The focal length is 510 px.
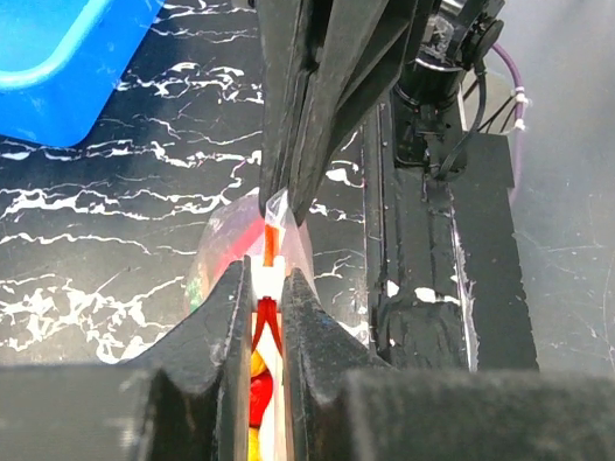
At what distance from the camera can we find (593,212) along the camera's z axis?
48.7 centimetres

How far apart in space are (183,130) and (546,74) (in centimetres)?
40.3

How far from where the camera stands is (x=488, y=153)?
0.51 m

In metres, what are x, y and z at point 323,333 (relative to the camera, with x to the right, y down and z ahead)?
(0.003, 0.019, 0.094)

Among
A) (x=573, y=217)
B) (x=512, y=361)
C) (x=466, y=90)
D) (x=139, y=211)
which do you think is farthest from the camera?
(x=466, y=90)

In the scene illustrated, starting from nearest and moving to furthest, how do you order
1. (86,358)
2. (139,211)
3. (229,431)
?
(229,431) → (86,358) → (139,211)

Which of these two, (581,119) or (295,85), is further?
(581,119)

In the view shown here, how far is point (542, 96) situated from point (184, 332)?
560 millimetres

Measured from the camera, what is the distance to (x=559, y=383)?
0.04 meters

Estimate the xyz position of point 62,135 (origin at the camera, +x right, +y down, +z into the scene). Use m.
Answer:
(-0.227, -0.088, 0.450)

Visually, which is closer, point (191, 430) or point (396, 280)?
point (191, 430)

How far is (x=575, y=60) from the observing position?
584 mm

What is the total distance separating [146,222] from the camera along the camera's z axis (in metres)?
0.45

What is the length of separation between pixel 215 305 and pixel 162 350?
2.6cm

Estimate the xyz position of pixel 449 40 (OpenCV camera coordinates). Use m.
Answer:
(0.118, -0.159, 0.424)

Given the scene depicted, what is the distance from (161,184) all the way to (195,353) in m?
0.41

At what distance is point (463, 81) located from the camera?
54.1cm

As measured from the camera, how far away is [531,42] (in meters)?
0.59

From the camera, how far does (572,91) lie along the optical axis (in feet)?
1.84

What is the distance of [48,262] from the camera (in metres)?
0.42

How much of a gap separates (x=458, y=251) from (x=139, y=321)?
0.28 metres

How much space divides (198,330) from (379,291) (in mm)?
350

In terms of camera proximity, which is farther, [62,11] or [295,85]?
[62,11]
